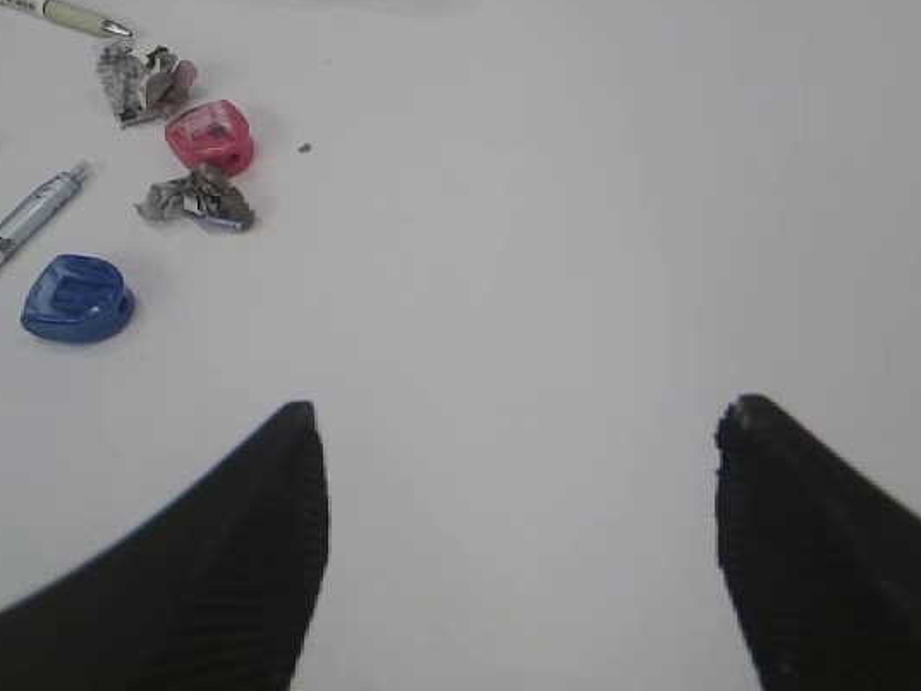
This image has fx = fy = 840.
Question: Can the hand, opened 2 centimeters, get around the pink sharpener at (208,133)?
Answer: no

